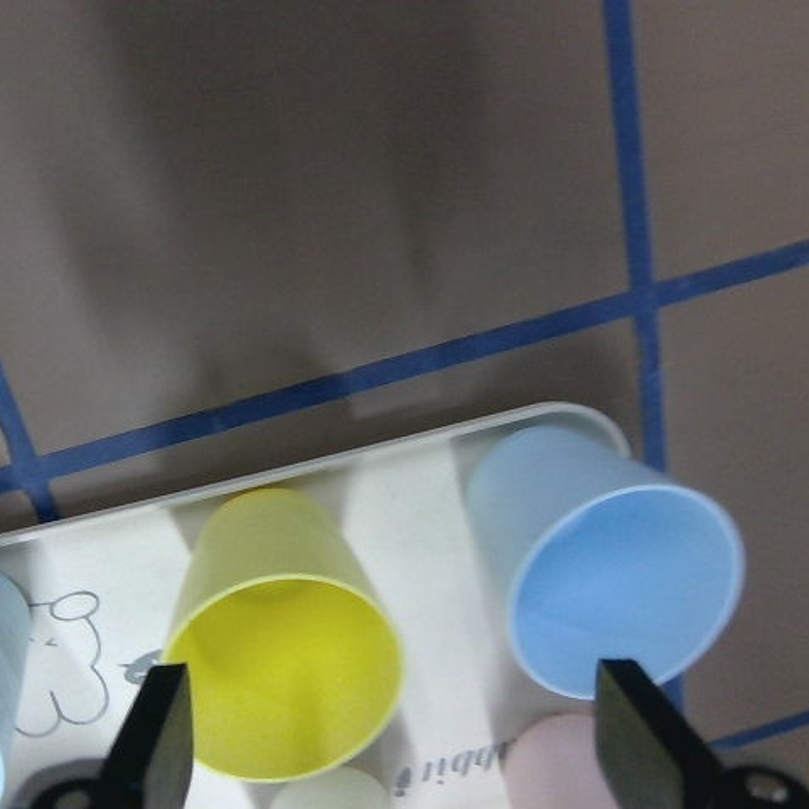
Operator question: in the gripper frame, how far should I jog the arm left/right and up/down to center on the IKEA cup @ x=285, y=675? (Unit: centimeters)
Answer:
2.9 to the left, 5.0 down
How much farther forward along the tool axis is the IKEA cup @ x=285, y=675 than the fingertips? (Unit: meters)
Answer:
0.111
